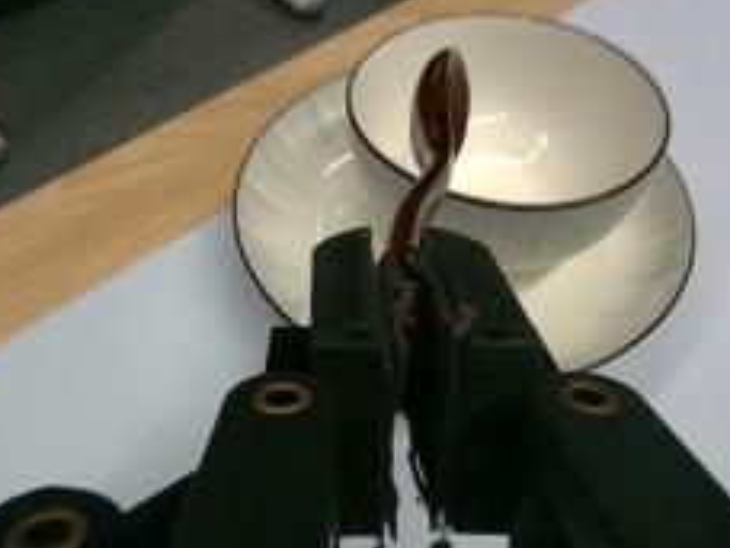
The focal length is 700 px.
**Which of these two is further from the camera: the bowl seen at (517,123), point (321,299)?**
The bowl seen at (517,123).

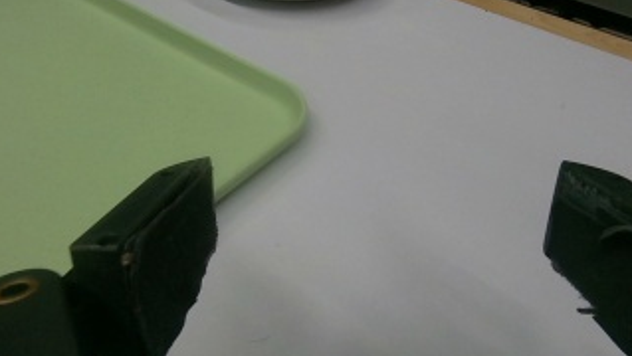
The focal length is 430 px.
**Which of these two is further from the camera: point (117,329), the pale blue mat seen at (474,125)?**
The pale blue mat seen at (474,125).

